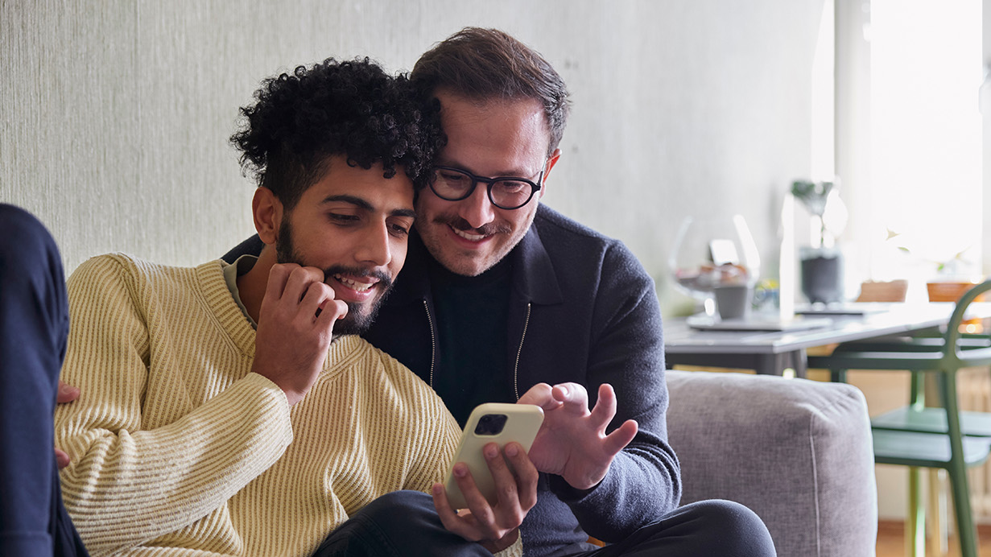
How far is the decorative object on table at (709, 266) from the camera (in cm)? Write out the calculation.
Edge pixels: (733, 215), (733, 317)
Actual span ≈ 27.2 cm
Span in the image = 317 − 215 = 102 px
Focal length ≈ 1030 px
Distance from the camera = focal length × actual span / span in the image = 1030 × 27.2 / 102 = 274.7 cm
